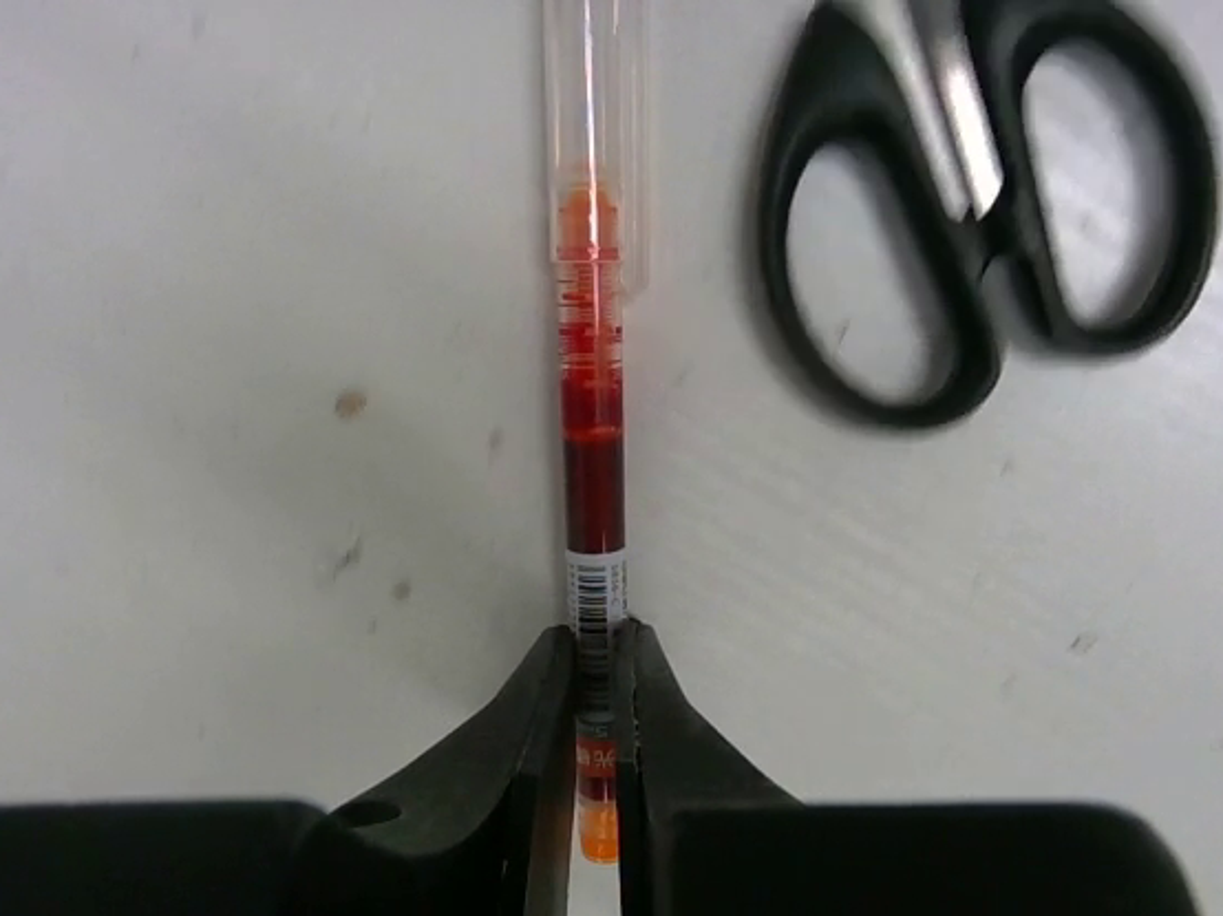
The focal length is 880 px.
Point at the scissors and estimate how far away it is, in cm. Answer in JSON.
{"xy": [842, 98], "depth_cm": 12.0}
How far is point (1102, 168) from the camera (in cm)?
12.6
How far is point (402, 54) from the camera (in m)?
0.13
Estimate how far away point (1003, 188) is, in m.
0.12
